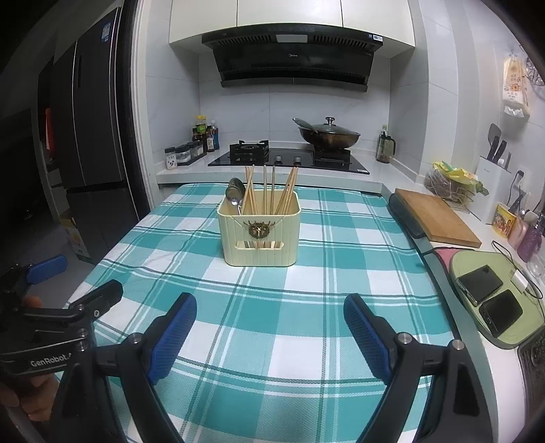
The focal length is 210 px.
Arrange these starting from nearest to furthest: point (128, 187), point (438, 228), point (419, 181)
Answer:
1. point (438, 228)
2. point (419, 181)
3. point (128, 187)

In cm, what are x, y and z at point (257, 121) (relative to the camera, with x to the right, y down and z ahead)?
(-7.4, -75.3, 123.6)

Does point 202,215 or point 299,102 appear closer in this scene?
point 202,215

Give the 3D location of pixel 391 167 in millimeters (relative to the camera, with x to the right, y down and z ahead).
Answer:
(710, -393, 1014)

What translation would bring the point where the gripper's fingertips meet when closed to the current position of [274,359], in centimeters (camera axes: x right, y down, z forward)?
(0.7, 15.0, 14.9)

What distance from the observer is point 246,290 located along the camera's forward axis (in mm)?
398

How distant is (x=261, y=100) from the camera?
45.22 inches

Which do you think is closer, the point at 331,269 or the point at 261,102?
the point at 331,269

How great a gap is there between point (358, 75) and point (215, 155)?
987mm

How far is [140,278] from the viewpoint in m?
0.410

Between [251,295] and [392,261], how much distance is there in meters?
0.348

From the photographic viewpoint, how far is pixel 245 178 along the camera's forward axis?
848 millimetres

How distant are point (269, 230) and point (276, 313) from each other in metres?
0.154

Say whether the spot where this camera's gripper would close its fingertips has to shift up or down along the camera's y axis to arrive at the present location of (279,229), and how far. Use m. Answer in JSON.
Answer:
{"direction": "up", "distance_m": 0.049}

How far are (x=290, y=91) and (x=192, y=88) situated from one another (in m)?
0.634

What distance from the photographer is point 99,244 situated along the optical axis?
3.941 feet

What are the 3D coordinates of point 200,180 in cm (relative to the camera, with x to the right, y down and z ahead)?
(-30.6, -24.8, 87.9)

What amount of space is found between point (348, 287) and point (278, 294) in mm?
144

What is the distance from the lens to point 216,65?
1028 mm

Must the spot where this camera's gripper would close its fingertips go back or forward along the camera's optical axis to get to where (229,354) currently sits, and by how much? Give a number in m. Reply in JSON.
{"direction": "forward", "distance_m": 0.154}

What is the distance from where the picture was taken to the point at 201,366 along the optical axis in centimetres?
26.2

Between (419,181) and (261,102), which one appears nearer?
(419,181)

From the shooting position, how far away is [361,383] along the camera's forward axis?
23.0cm

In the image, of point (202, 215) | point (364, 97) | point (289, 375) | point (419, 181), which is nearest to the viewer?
point (289, 375)

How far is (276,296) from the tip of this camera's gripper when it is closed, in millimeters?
266

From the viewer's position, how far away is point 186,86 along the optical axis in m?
0.972

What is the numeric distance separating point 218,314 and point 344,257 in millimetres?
309
